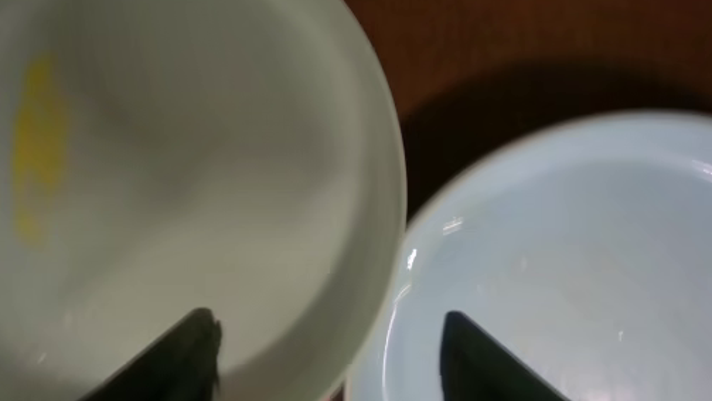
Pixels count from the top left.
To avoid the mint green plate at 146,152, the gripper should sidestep right.
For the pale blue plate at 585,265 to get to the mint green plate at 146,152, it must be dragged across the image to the left.
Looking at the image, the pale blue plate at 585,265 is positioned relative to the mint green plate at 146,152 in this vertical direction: down.
